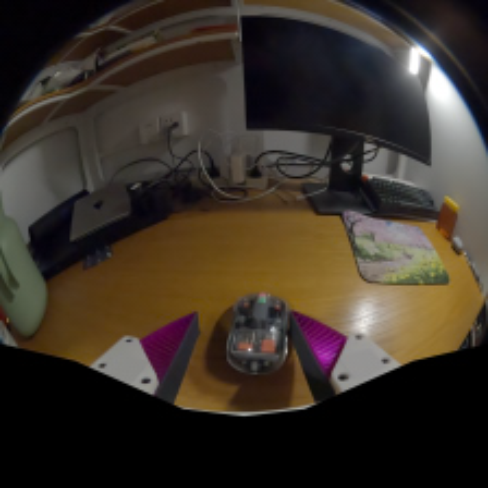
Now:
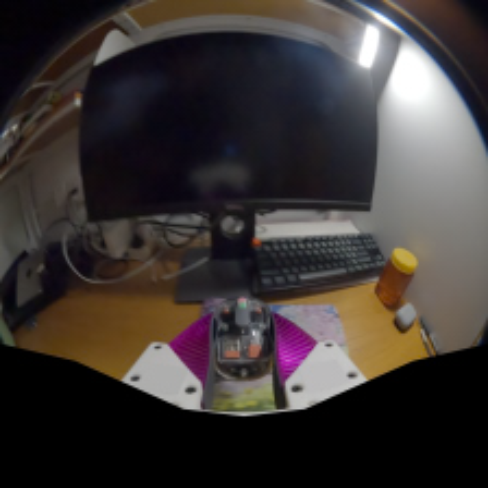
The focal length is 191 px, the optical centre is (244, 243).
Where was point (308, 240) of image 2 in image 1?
[395, 183]
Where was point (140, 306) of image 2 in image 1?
[284, 216]
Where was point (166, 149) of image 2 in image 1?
[331, 92]
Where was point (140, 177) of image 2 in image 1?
[311, 104]
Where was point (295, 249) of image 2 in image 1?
[390, 186]
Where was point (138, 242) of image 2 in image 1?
[256, 174]
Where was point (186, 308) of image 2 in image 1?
[328, 217]
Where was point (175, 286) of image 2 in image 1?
[308, 204]
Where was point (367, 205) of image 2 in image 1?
[428, 162]
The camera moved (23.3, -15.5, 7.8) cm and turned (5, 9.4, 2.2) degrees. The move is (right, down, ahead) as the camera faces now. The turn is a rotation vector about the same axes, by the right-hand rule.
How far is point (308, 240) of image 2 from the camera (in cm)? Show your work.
Match in image 1: (395, 183)
Lens distortion: too large to triangulate
Depth by eye ~ 43.2 cm
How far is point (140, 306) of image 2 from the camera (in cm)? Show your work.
Match in image 1: (284, 216)
Lens distortion: too large to triangulate
Depth by eye ~ 33.8 cm
